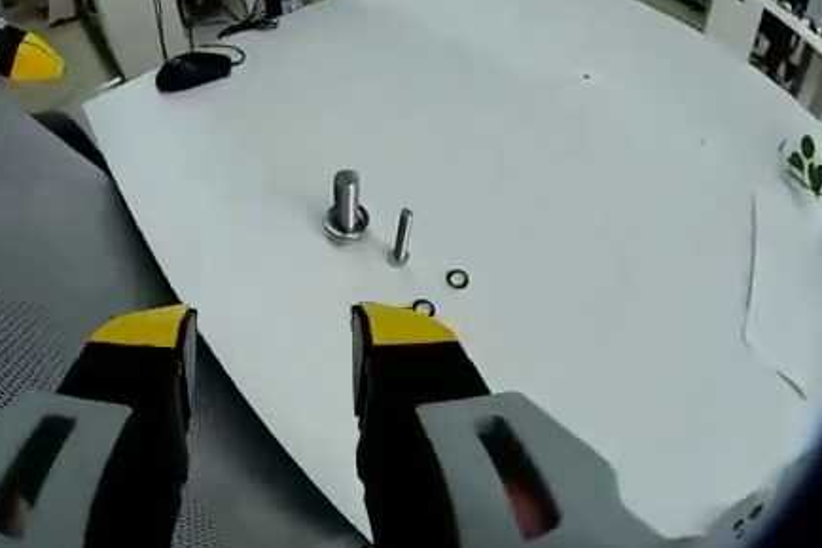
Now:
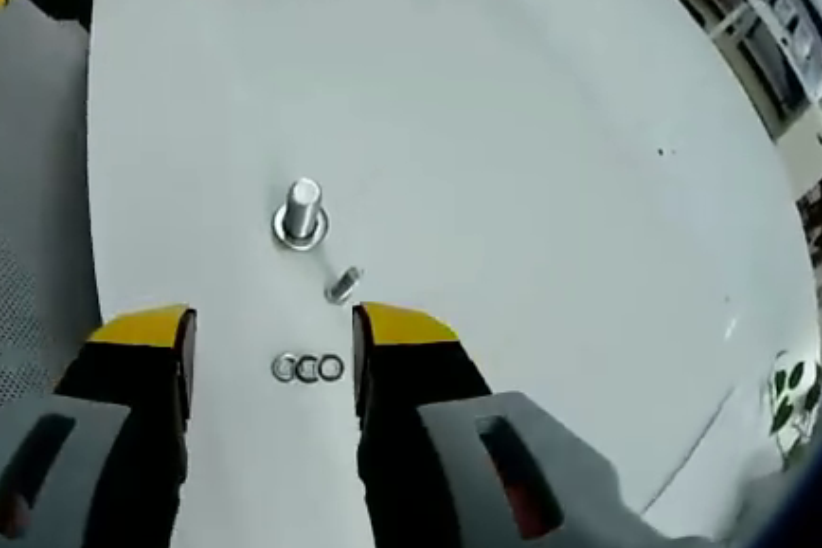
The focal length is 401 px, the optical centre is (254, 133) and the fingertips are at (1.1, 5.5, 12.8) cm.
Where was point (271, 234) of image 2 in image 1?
[324, 232]
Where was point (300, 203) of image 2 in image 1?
[345, 191]
